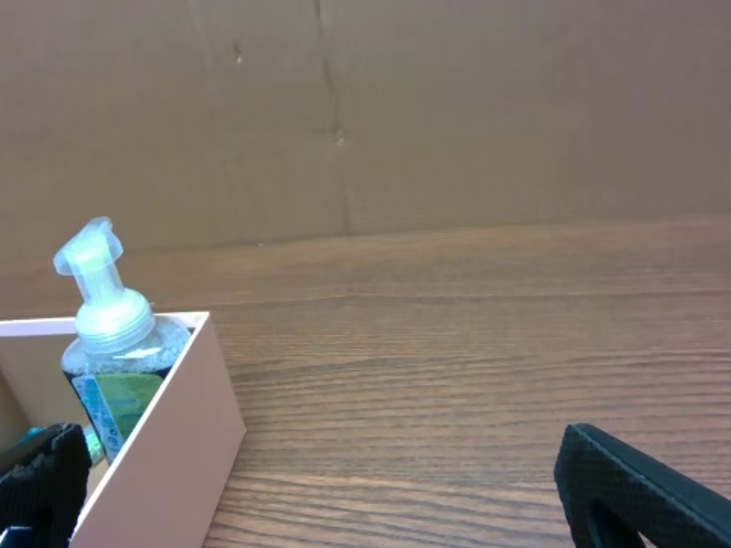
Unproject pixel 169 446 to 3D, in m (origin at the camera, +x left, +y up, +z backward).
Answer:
(0.102, -0.090, -0.247)

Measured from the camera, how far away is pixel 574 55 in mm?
517

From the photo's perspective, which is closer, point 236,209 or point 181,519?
point 181,519

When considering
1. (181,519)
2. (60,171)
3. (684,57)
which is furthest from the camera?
(60,171)

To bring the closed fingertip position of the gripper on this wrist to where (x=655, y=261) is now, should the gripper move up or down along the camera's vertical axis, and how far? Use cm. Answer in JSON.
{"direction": "up", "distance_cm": 4.7}

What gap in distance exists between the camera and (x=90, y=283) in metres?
0.258

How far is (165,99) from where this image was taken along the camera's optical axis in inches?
22.45

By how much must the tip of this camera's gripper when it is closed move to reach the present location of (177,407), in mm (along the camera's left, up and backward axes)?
(91, -37, -163)

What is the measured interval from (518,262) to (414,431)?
25.9cm

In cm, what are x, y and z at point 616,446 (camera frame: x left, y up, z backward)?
(-4.1, -2.8, -8.5)

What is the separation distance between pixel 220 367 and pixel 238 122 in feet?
1.181

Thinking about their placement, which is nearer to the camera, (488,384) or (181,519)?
(181,519)

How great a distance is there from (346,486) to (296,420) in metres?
0.069

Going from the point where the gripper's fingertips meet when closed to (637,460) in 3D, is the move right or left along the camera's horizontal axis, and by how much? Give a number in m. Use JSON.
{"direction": "right", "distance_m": 0.052}

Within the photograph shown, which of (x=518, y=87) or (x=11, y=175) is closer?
(x=518, y=87)

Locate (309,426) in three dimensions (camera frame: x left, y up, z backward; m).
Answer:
(0.040, -0.110, -0.352)

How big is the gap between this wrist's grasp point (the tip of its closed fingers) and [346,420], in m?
0.269

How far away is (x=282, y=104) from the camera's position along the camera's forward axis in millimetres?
562

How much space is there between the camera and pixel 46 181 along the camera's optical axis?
2.090ft

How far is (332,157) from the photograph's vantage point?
590mm

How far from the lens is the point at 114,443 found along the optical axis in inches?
11.77

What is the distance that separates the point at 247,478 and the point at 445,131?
0.418 metres

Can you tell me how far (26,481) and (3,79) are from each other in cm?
69.9

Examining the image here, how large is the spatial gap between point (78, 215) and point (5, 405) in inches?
15.16

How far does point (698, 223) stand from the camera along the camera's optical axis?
57.0cm

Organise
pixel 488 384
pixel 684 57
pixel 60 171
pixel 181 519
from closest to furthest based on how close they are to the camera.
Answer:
pixel 181 519 → pixel 488 384 → pixel 684 57 → pixel 60 171

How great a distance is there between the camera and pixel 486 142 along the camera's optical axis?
56.6 cm
